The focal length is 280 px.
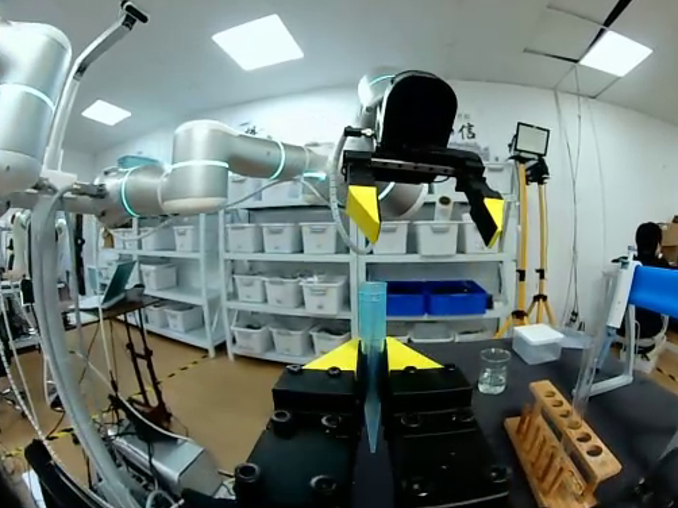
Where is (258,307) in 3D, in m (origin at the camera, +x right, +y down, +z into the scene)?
(-0.662, 0.436, 2.244)

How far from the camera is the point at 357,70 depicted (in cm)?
227.2

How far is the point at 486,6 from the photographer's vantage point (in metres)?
1.160

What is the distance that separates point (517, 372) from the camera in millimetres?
532

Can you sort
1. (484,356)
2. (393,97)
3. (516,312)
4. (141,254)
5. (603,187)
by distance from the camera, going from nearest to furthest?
(393,97) < (484,356) < (516,312) < (603,187) < (141,254)

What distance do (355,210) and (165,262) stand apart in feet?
11.780

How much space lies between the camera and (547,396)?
305 millimetres

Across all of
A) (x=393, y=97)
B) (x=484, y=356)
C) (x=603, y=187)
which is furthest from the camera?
(x=603, y=187)

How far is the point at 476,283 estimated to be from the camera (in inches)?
90.17

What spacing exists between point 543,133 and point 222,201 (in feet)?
6.395

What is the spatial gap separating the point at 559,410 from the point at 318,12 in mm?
2311

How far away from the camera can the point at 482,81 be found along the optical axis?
7.108 ft

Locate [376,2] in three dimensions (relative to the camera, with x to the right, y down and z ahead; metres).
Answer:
(0.184, -1.672, 1.336)

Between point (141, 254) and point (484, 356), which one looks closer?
point (484, 356)

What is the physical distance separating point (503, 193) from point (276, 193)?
5.639 feet

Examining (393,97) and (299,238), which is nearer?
(393,97)

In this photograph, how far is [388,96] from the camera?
0.731ft

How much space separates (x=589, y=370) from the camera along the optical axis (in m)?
0.203

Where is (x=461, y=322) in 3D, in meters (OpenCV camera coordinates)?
(0.982, 0.571, 2.131)

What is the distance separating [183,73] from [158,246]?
177.6 cm

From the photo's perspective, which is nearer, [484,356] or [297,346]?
[484,356]

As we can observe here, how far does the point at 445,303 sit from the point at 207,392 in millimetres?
1804

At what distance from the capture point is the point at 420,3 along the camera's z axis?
1293 millimetres
